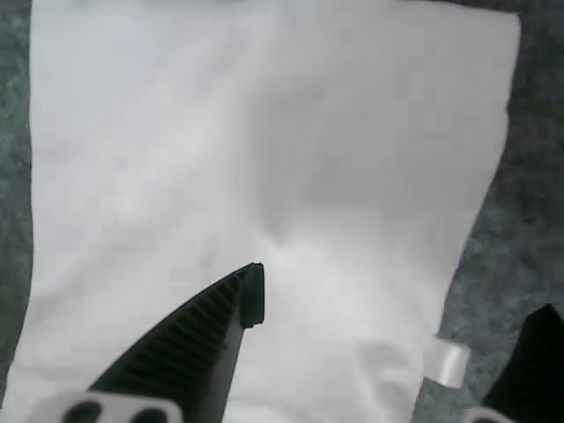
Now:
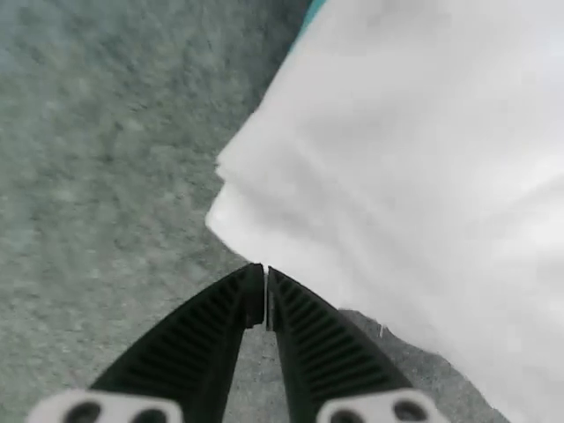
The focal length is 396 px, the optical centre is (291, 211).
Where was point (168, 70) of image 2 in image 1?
out of view
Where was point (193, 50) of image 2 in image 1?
out of view
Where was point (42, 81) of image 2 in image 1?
out of view
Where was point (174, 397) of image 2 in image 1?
on the gripper
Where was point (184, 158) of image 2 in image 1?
out of view
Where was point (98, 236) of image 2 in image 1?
out of view
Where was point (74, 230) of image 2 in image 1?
out of view
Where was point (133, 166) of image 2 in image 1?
out of view
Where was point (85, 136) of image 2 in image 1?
out of view
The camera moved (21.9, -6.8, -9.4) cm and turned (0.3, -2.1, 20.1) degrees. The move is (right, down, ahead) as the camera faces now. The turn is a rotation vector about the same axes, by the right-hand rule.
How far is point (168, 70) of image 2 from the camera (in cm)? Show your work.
In image 1: out of view, so can't triangulate
Depth ≈ 18.7 cm
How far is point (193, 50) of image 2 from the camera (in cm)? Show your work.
In image 1: out of view, so can't triangulate
Depth ≈ 18.4 cm
